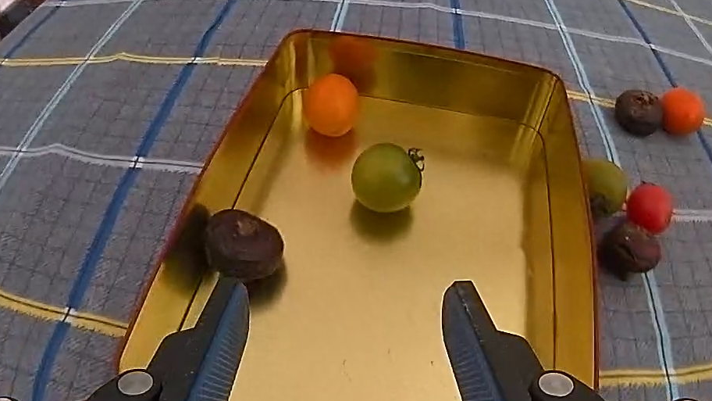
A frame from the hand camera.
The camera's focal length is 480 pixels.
[request] Would it be false to say the dark fruit at <243, 244> is to the right of the green tomato at <386, 177> from the camera's view?
[reply] Yes
[request] Imagine wiping the image blank with a sideways stroke beginning at the left border. Does the dark fruit at <243, 244> vanish ahead of the centre point?
[reply] Yes
